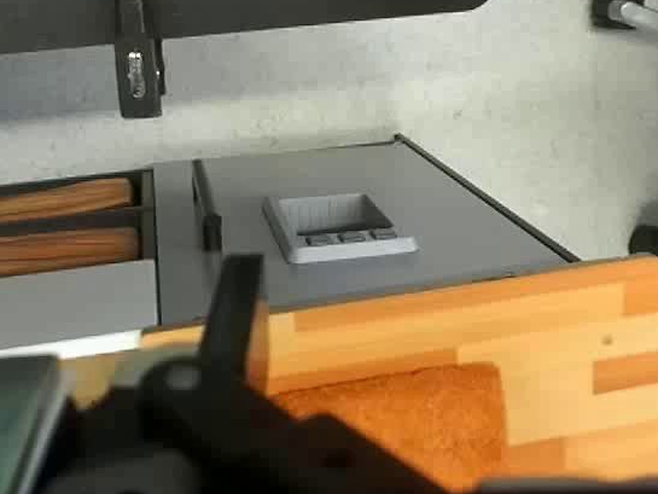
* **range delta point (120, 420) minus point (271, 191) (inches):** -33.0
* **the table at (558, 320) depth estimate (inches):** 26.1
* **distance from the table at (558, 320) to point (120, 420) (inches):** 22.8
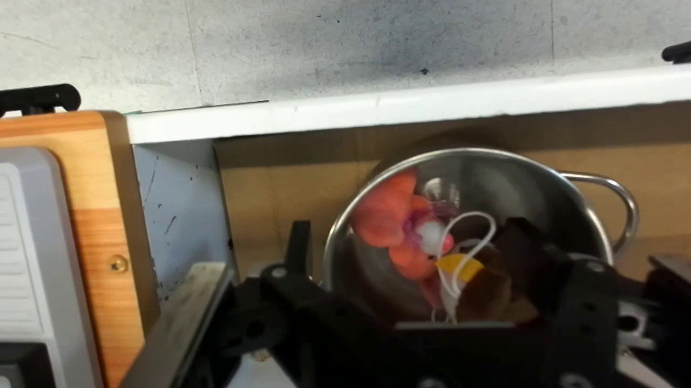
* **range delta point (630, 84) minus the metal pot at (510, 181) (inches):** -2.6
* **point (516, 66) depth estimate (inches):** 25.5
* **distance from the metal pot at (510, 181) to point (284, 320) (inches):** 5.5
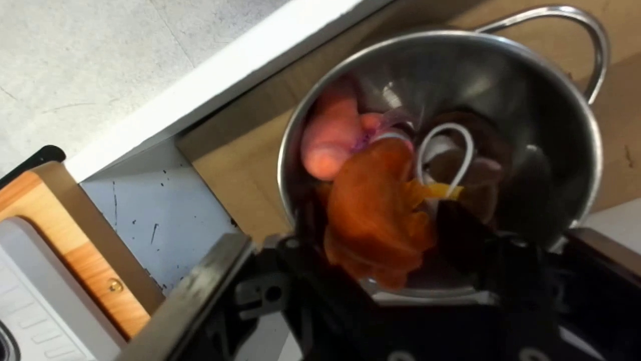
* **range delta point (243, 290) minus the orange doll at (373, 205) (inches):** -1.5
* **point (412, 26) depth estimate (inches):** 6.8
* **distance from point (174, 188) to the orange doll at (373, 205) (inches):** 5.1
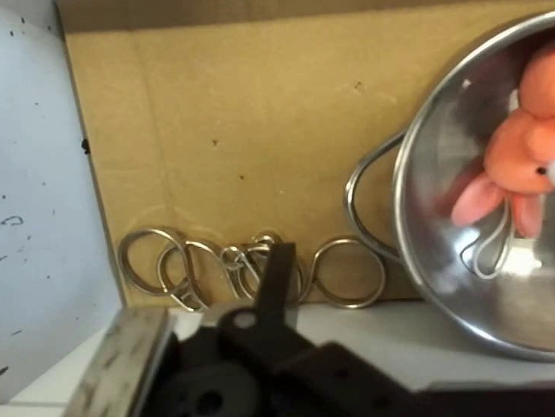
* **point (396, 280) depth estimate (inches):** 9.7
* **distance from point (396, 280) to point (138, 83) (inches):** 5.6
